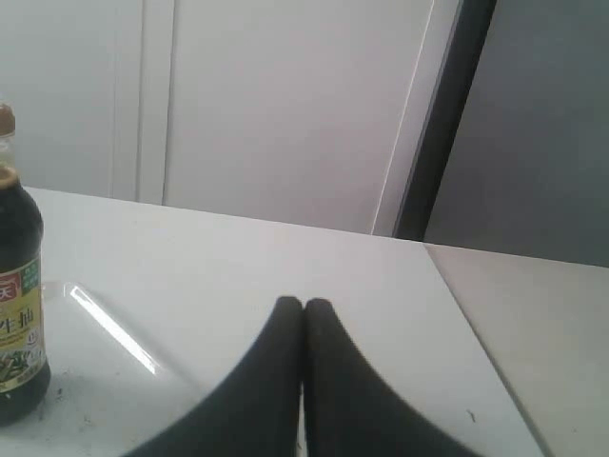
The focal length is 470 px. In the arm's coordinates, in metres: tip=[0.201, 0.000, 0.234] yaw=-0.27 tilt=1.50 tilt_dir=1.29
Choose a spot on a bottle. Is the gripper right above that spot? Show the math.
Bottle: at (18, 315)
Where the gripper would land: below the image
Offset right in the image ≈ -0.173 m
Offset up in the image ≈ 0.166 m
Image right, in the arm's axes = (cos(yaw), sin(yaw)) = (cos(-0.27), sin(-0.27)) = (0.964, -0.267)
Image up, in the arm's axes = (-sin(yaw), cos(yaw)) = (0.267, 0.964)
Move = offset right * image right + offset up * image up = -0.173 * (0.964, -0.267) + 0.166 * (0.267, 0.964) = (-0.122, 0.206) m
Target = tip + move = (0.201, 0.000) + (-0.122, 0.206) = (0.079, 0.206) m
Length of the move = sqrt((-0.122)^2 + 0.206^2) = 0.239 m
Lined up (within 0.02 m)? 0.239 >= 0.02, so no
